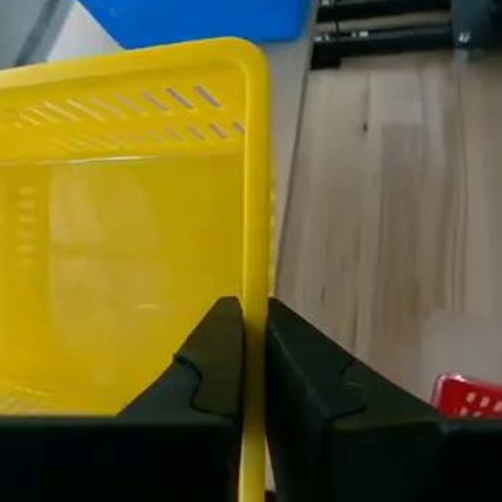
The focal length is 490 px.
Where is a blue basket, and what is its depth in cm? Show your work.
Location: (159, 3)
Edge pixels: (85, 5), (308, 5)
Span in the image = 308 − 85 = 223 px
True span ≈ 14.7 cm
Depth = focal length × true span ÷ span in the image = 490 × 14.7 ÷ 223 = 32.3 cm
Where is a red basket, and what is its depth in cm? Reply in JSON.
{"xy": [471, 398], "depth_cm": 25.9}
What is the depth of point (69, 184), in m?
0.187
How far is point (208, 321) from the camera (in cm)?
9.0
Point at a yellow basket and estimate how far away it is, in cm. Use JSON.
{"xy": [33, 200], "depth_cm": 19.3}
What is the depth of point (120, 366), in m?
0.176
